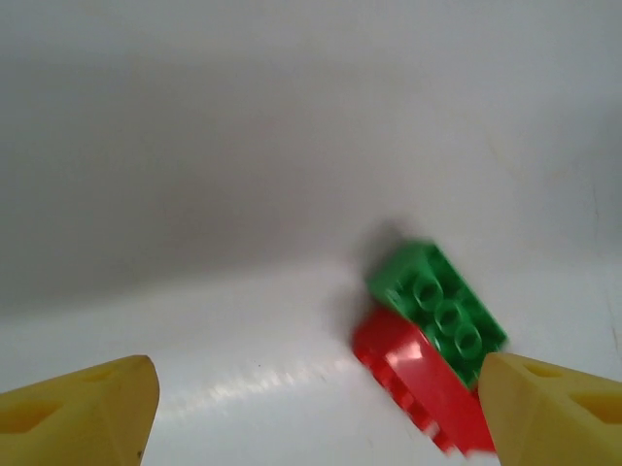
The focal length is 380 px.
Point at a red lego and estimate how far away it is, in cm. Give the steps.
Pixel: (390, 344)
Edges: (402, 408), (450, 367)
Span in pixels = √((450 - 402)² + (408 - 367)²) = 63 px
Physical span ≈ 2.6 cm
Depth = focal length · physical span / span in pixels = 380 · 2.6 / 63 = 15.7 cm
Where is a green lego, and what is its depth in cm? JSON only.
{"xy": [418, 282], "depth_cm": 16.2}
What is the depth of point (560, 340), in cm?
21.8
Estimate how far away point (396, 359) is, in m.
0.151
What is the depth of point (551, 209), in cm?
21.1
